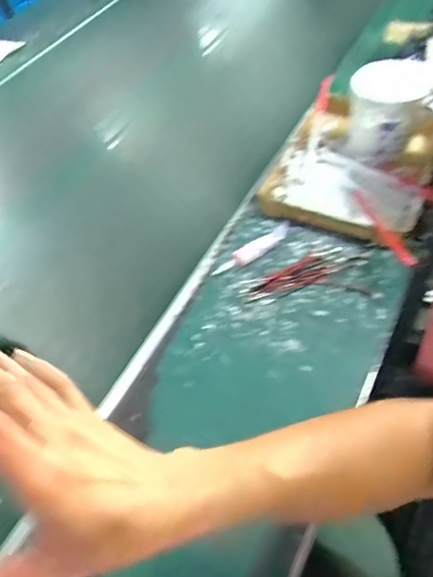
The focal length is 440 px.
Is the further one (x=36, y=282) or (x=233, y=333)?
(x=36, y=282)

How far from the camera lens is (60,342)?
7.730 ft

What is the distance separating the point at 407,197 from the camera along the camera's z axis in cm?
66.7

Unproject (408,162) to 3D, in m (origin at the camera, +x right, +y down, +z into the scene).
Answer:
(0.316, -0.208, 0.717)

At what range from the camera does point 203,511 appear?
0.837ft

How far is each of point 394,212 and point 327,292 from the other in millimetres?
193

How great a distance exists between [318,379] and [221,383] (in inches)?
4.83

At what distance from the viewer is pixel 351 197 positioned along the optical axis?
2.300 feet

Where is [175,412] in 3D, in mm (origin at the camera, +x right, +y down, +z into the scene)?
(-52, 159, 556)

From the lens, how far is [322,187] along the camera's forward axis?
2.350 feet

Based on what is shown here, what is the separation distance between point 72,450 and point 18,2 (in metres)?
2.822

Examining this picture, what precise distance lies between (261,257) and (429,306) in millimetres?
809

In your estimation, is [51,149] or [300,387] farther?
[51,149]

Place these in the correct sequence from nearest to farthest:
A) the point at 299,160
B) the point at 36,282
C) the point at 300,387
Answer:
the point at 300,387 < the point at 299,160 < the point at 36,282

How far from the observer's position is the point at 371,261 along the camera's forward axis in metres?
0.626

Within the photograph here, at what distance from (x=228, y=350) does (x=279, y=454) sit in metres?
0.275

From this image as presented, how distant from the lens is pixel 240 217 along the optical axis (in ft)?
2.374

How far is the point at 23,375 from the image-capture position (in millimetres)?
255

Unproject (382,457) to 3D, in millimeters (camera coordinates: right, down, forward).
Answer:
(125, 127, 328)

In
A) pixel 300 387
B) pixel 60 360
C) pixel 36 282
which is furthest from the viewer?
pixel 60 360

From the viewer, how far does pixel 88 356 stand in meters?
2.488

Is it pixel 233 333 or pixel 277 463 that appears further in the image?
pixel 233 333

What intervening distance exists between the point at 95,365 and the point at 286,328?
2122 mm
